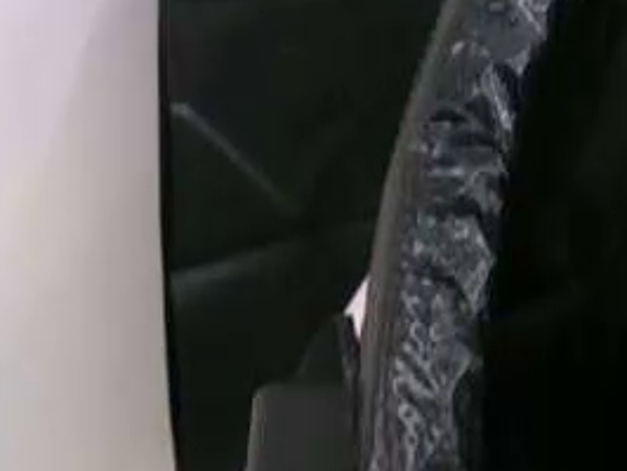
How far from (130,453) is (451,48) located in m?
0.389

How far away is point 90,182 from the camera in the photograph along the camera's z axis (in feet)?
1.338

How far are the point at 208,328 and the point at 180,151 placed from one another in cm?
7.2

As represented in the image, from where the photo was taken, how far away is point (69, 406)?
435 millimetres

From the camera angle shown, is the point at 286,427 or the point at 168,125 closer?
the point at 286,427

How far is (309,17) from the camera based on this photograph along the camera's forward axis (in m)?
0.385

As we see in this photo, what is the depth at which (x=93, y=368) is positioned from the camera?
0.433 metres

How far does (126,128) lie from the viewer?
406 millimetres

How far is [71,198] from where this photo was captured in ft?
1.337

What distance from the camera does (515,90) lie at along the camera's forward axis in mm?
105

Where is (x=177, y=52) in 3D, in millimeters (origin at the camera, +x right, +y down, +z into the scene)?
(-63, -62, 360)

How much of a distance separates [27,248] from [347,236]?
173mm

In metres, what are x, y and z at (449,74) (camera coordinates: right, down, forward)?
(0.018, -0.016, 0.105)

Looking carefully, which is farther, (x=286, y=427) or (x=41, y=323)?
(x=41, y=323)

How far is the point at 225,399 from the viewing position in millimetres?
411

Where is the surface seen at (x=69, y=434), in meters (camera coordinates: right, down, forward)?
(-0.145, 0.088, 0.440)

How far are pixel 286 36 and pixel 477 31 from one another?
0.284 meters

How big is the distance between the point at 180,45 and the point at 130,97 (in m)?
0.056

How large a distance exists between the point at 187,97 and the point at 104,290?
10.8cm

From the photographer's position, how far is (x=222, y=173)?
1.264ft

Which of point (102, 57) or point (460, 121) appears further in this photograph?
point (102, 57)
